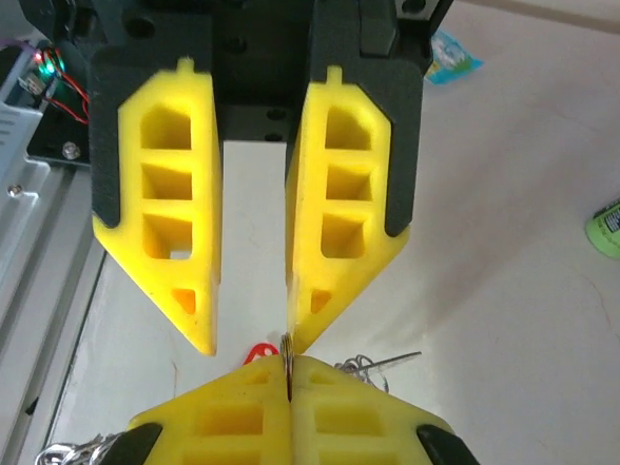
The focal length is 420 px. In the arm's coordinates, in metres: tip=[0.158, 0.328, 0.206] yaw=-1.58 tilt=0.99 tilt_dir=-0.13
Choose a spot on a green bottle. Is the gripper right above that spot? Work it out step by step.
Green bottle: at (605, 227)
Spot straight below the gripper: (230, 432)
Error right in the image ≈ 0.320 m
Error up in the image ≈ 0.169 m
Image right, in the arm's axes = (cos(yaw), sin(yaw)) = (cos(-1.58), sin(-1.58)) = (-0.009, -1.000)
Image up, in the arm's axes = (-sin(yaw), cos(yaw)) = (1.000, -0.009)
Move = error right · image right + error up · image up = 0.320 · (-0.009, -1.000) + 0.169 · (1.000, -0.009) = (0.166, -0.322) m
Goal = tip + move = (0.158, 0.328) + (0.166, -0.322) = (0.324, 0.006) m
Distance to move = √(0.166² + (-0.322)²) = 0.362 m
Lined up (within 0.02 m)? 0.362 ≥ 0.02, so no
